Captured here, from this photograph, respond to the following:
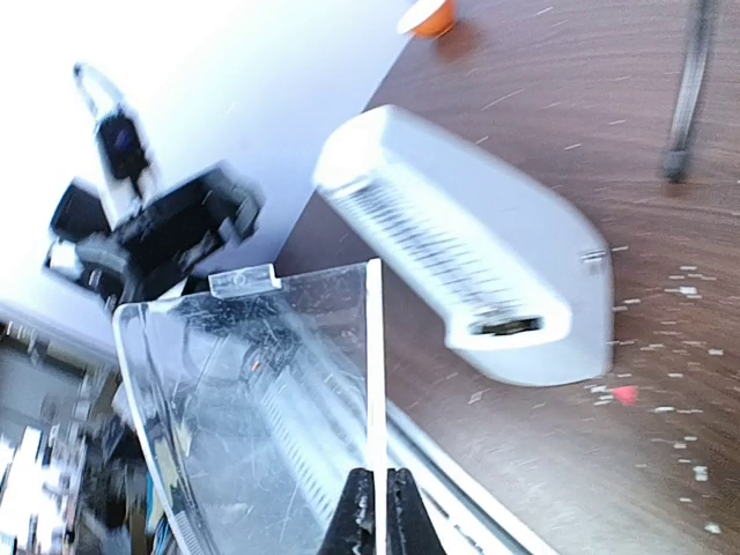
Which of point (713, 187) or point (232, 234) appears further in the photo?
point (232, 234)

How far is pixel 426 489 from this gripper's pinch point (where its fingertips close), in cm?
22.3

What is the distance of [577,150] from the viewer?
30.3cm

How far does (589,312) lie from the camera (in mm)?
211

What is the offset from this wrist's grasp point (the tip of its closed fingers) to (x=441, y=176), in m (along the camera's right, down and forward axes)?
(0.026, -0.096, 0.068)

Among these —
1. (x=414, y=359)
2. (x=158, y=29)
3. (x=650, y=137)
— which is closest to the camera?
(x=650, y=137)

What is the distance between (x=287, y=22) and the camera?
0.655 metres

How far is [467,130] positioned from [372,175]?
1.100ft

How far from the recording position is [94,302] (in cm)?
62.4

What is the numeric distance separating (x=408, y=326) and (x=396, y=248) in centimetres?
20.2

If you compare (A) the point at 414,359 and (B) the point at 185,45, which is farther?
(B) the point at 185,45

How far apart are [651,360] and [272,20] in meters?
0.798

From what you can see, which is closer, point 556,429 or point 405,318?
point 556,429

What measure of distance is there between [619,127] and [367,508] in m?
0.341

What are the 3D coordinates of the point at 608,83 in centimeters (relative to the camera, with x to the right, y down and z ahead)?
(22.3, -18.2, 29.9)

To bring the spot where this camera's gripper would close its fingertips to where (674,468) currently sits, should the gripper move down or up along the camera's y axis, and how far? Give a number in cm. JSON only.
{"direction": "down", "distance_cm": 5.4}

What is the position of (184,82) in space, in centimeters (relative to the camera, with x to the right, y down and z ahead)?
(-35.0, -35.1, 60.2)

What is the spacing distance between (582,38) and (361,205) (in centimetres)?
38.2

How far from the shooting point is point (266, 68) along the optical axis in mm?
667

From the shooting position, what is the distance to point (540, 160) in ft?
1.091

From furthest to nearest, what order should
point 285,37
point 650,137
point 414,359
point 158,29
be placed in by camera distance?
point 285,37, point 158,29, point 414,359, point 650,137

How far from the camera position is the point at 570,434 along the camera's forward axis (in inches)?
8.57

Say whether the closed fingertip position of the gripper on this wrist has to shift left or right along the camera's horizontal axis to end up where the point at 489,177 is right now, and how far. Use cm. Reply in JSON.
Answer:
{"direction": "right", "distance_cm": 5.3}

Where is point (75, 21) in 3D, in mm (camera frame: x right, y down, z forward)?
(-539, -455, 458)

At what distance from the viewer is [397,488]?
0.255ft

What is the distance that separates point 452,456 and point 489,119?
35.2cm

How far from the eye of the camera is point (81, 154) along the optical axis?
542 millimetres
